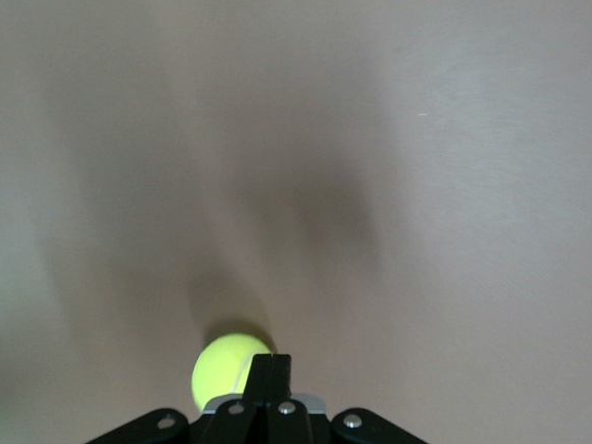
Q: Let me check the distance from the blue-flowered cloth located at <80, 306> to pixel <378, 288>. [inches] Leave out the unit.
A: can't see any blue-flowered cloth
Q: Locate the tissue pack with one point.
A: tissue pack not visible
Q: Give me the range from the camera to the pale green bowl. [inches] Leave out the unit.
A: pale green bowl not found
Q: Can you see a ball?
A: yes
